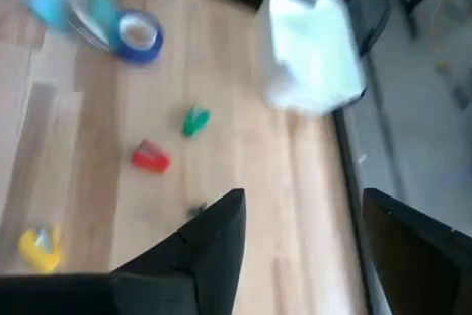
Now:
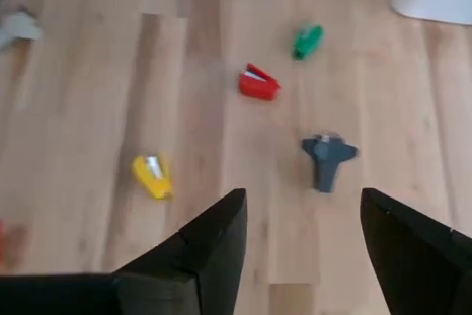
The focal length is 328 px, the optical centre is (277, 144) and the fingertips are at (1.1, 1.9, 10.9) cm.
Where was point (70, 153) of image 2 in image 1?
out of view
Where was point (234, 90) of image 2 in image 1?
[128, 163]
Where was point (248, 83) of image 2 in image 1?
[142, 157]
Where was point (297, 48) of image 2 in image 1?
[186, 127]
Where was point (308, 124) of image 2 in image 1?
[194, 192]
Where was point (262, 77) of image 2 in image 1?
[155, 151]
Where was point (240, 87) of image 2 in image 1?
[134, 160]
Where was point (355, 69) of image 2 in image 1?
[233, 145]
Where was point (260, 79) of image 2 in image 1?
[154, 153]
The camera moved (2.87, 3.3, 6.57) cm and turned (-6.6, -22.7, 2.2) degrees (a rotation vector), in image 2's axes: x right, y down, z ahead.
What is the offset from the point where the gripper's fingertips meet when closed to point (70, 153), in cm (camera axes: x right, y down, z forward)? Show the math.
Same point in image 1: out of view, so can't triangulate
Depth ≈ 27.2 cm
Right of the camera = (x − centre x) × depth ÷ focal length = (70 − 277) × 27.2 ÷ 328 = -17.2 cm
Down from the camera = (y − centre y) × depth ÷ focal length = (153 − 144) × 27.2 ÷ 328 = 0.7 cm
From the fingertips = (right, down, depth) − fingertips = (-17.2, 0.7, 27.2) − (1.1, 1.9, 10.9) = (-18.3, -1.2, 16.3) cm
Is that point where the fingertips would close? no
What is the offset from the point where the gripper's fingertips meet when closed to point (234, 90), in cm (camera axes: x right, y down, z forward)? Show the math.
Same point in image 1: (128, 163)
Lens distortion: small
Corrected for the turn = (128, 163) rotated by (6.6, 22.7, -2.2) degrees = (267, 128)
Disparity in y = 128 − 90 = 38 px
Pixels from centre = 128 − 144 = -16 px
Depth = (focal length × move down − pixels from centre × move ahead) ÷ disparity = (328 × 3.3 − (-16) × 6.57) ÷ 38 = (1082.4 − (-105.12)) ÷ 38 = 1187.52 ÷ 38 = 31.3 cm
Right of the camera = (x − centre x) × depth ÷ focal length = (234 − 277) × 31.3 ÷ 328 = -4.1 cm
Down from the camera = (y − centre y) × depth ÷ focal length = (90 − 144) × 31.3 ÷ 328 = -5.2 cm
From the fingertips = (right, down, depth) − fingertips = (-4.1, -5.2, 31.3) − (1.1, 1.9, 10.9) = (-5.2, -7.1, 20.4) cm
Is that point where the fingertips would close? no
